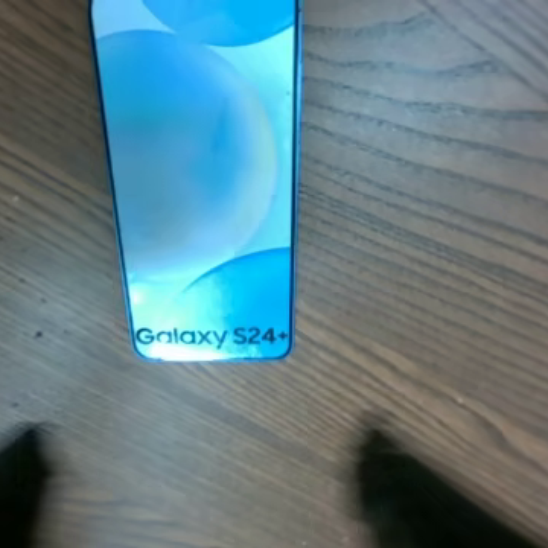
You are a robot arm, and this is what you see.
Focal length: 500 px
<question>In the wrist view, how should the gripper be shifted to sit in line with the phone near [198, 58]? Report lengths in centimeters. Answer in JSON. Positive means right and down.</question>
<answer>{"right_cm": -0.4, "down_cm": -6.4}</answer>
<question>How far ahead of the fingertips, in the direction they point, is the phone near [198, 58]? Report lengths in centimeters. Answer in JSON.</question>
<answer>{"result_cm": 12.1}</answer>
